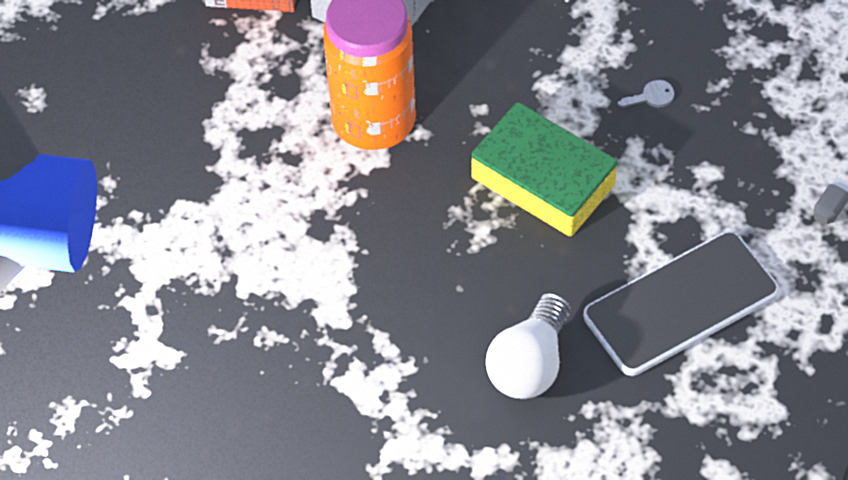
Question: Range to the phone at (680, 302)? A rough figure will do. Reply in plain English.
Answer: It's about 197 centimeters away.

Question: If I'm looking through this camera, how far away is point (60, 221)? A rough figure will do. Reply in plain English.
Answer: 157 centimeters, roughly.

Question: Camera distance of the key at (652, 95)? A rough figure will do. Reply in plain English.
Answer: Somewhere near 208 centimeters.

Question: What's the depth to the jar at (370, 71)? A rough figure will do. Reply in plain English.
Answer: About 196 centimeters from the camera.

Question: Estimate, in the real 3D scene, the distance from the jar at (370, 71) to the phone at (680, 302). A rough figure will do. Reply in plain English.
Answer: The distance is about 30 centimeters.

Question: distance camera point (391, 77)
A rough figure will do. Reply in plain English.
Answer: It's roughly 198 centimeters from the lens.

Question: From the camera, how far is the sponge at (544, 168)? A rough figure will do. Reply in plain English.
Answer: It's about 201 centimeters away.

Question: Find the real distance, not the image one, between the sponge at (544, 168) and the key at (652, 95). A rough figure will do. Reply in plain English.
Answer: 13 centimeters or so.

